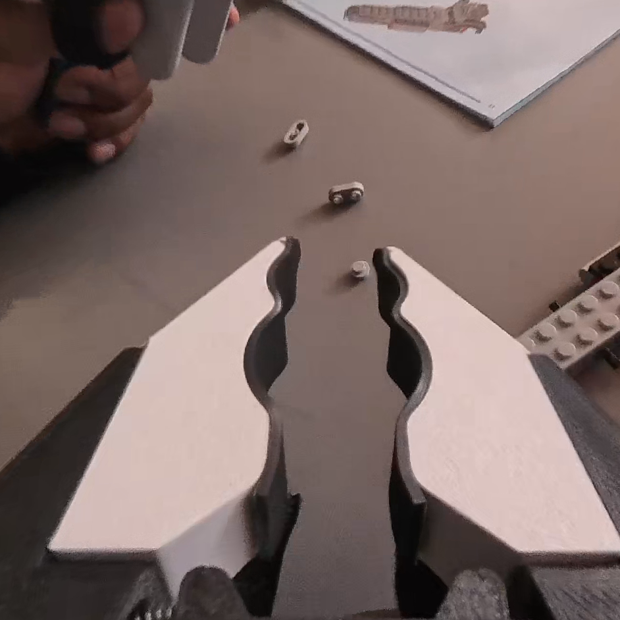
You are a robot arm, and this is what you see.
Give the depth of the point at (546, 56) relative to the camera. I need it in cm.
Approximately 24.1 centimetres
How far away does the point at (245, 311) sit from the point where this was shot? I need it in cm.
Approximately 10.6 centimetres
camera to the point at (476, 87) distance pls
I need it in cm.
Approximately 24.5 centimetres
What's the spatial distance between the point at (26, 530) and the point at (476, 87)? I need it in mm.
Approximately 249 millimetres
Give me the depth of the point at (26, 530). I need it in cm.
Approximately 6.8 centimetres
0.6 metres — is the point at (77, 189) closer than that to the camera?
Yes
